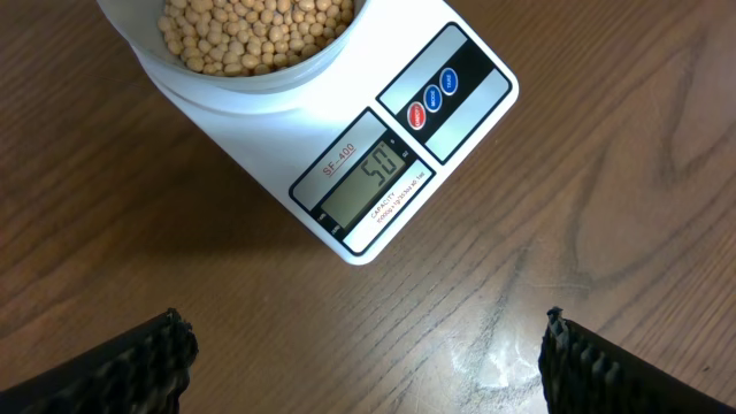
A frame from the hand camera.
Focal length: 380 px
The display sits 13.2 cm from the gripper's fingertips.
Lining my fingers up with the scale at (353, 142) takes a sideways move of 1.0 cm to the left.
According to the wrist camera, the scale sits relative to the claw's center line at 1.2 cm up.
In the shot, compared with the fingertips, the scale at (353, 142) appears higher.
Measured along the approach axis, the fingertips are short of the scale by 13.6 cm.
